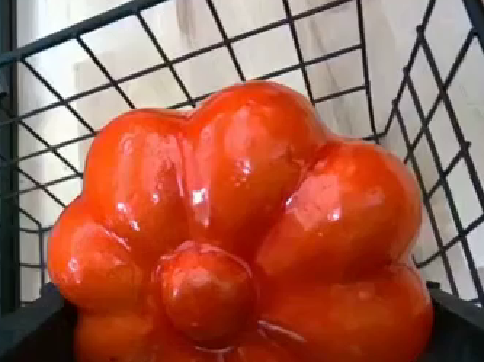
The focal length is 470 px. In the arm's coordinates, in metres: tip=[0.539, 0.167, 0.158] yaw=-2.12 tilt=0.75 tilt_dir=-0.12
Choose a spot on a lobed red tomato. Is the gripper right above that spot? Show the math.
Lobed red tomato: pixel (242, 256)
Going straight down, the gripper lands at: (246, 306)
Gap right in the picture ~ 0.006 m
Gap up in the picture ~ 0.005 m
Picture right, in the arm's axes = (cos(yaw), sin(yaw)) = (cos(-2.12), sin(-2.12)) = (-0.522, -0.853)
Picture up, in the arm's axes = (-sin(yaw), cos(yaw)) = (0.853, -0.522)
Move = gap right * picture right + gap up * picture up = 0.006 * (-0.522, -0.853) + 0.005 * (0.853, -0.522) = (0.001, -0.008) m
New position = tip + move = (0.539, 0.167) + (0.001, -0.008) = (0.540, 0.159) m
Distance to move = sqrt(0.001**2 + (-0.008)**2) = 0.008 m
Lined up (within 0.02 m)? 0.008 < 0.02, so yes
